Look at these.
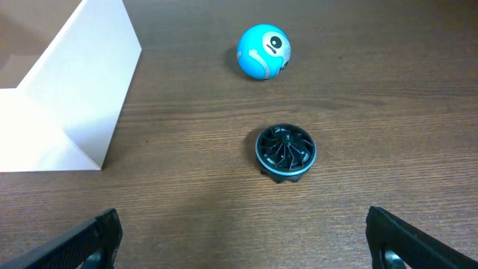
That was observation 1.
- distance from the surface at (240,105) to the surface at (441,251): 22.4cm.
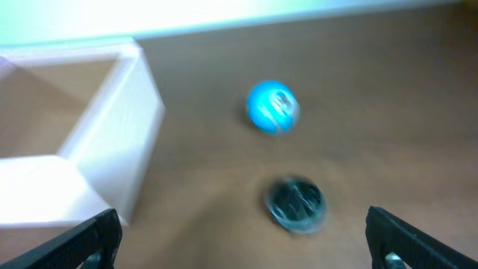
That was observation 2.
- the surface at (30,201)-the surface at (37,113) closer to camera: The surface at (30,201).
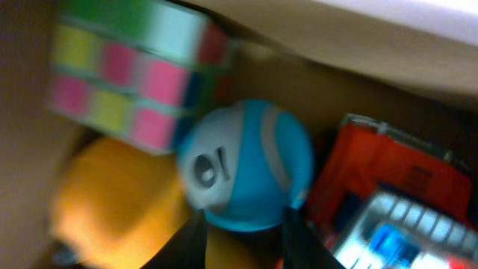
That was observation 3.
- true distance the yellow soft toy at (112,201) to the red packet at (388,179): 11.2cm.
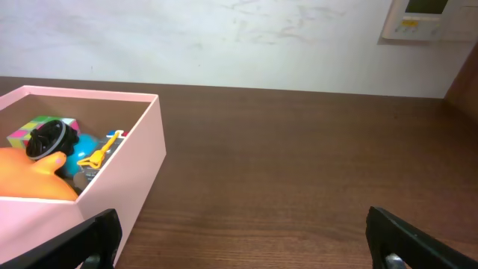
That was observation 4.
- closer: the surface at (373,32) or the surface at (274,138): The surface at (274,138).
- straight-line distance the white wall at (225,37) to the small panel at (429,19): 44.8cm.
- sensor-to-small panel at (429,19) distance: 52.1cm.
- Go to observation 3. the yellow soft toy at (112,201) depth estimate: 10.2cm.
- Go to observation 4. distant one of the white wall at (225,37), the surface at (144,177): The white wall at (225,37).
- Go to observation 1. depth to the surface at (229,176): 22.1cm.
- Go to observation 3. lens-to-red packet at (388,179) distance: 9.3cm.
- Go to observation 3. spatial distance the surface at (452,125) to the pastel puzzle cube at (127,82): 15.8cm.
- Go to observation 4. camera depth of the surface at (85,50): 56.7cm.
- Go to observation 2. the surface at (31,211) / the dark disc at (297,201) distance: 25.1cm.
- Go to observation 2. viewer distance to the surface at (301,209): 21.4cm.
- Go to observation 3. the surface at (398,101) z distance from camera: 12.8cm.
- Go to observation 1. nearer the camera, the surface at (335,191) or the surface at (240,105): The surface at (335,191).
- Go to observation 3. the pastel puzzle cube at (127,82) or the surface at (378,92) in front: The pastel puzzle cube at (127,82).
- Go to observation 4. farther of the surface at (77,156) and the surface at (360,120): The surface at (360,120).
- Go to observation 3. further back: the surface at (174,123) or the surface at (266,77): The surface at (266,77).
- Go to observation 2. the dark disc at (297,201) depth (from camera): 21.9cm.
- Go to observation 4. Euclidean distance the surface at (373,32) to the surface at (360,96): 15.3cm.
